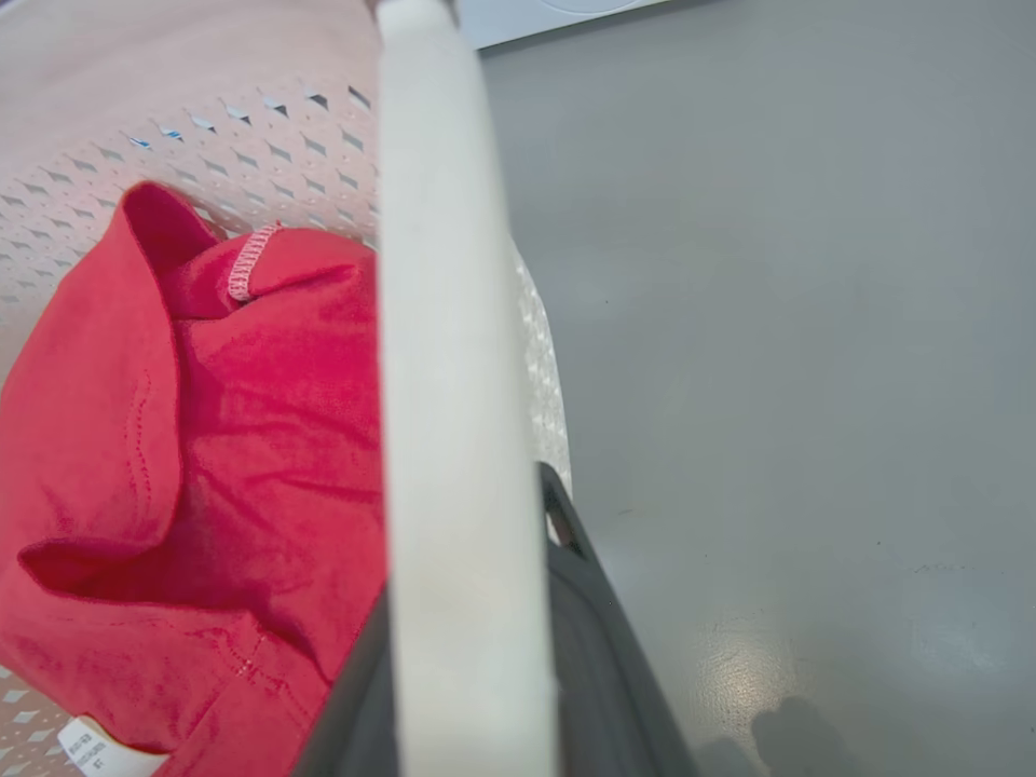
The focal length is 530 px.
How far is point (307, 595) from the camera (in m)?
0.155
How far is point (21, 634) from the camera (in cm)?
13.5
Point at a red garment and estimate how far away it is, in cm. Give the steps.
Location: (179, 557)
Edge pixels: (120, 742), (255, 265)
Size in pixels = sqrt((255 - 120)^2 + (742 - 265)^2) = 496 px
Physical size: about 14.3 cm
Depth = focal length * physical size / size in pixels = 530 * 14.3 / 496 = 15.3 cm
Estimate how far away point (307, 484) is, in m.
0.154
